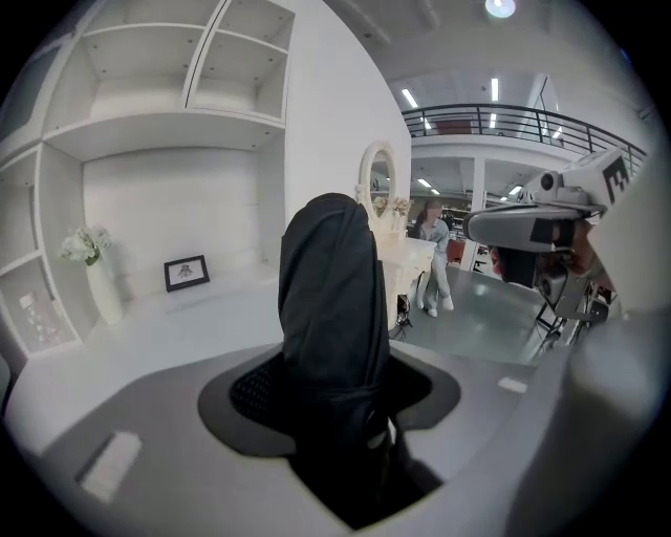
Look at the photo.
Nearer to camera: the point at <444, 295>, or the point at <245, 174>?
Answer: The point at <245, 174>.
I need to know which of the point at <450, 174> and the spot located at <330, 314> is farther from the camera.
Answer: The point at <450, 174>.
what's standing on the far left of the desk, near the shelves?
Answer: it's a white vase with pale flowers in it.
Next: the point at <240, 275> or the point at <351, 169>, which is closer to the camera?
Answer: The point at <240, 275>.
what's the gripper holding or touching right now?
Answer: it seems to be touching or holding something covered in black fabric, though the contact isn't clear.
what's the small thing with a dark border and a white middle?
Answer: it's a small picture frame.
